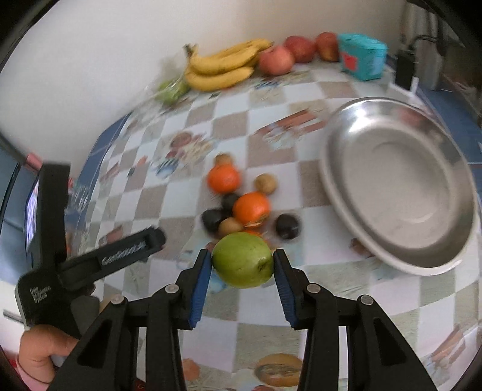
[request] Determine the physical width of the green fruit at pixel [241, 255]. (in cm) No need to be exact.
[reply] 4 centimeters
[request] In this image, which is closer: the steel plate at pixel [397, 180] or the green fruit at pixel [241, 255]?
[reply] the green fruit
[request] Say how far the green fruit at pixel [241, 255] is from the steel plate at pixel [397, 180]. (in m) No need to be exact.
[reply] 0.20 meters
